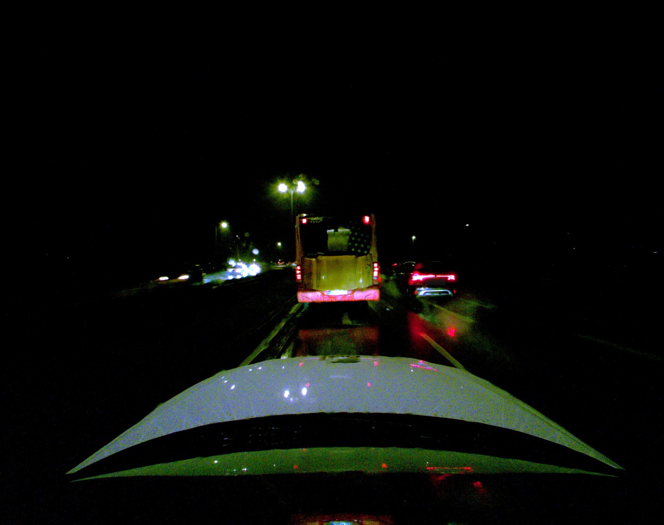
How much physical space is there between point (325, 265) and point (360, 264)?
3.40ft

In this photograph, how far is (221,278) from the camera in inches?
396

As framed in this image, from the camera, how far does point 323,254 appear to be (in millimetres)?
7291

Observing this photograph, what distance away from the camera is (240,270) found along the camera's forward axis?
37.9m

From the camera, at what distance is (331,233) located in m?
7.29

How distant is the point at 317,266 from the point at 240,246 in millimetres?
52307

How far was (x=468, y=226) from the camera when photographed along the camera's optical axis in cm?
3038

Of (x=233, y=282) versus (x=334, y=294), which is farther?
(x=233, y=282)

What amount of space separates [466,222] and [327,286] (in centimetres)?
2912

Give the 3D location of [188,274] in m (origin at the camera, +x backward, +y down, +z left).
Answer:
(-19.01, 1.03, 11.36)

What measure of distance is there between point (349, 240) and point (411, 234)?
497cm

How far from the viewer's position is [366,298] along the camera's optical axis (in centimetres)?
727

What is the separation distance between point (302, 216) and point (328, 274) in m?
1.84

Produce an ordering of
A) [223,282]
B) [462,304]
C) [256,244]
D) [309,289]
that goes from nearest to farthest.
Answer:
[462,304], [309,289], [223,282], [256,244]

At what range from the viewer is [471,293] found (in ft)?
16.0

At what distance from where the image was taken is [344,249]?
23.9 ft

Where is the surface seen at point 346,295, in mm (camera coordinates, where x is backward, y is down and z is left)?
(-7265, 990, -290)

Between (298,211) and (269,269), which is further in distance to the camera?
(269,269)

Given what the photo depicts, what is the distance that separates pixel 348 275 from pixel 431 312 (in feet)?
8.56

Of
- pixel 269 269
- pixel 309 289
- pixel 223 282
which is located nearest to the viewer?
pixel 309 289

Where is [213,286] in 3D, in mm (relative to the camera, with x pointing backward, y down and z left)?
(-7752, 798, 3843)

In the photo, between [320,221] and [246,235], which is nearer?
[320,221]

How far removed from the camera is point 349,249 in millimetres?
7277
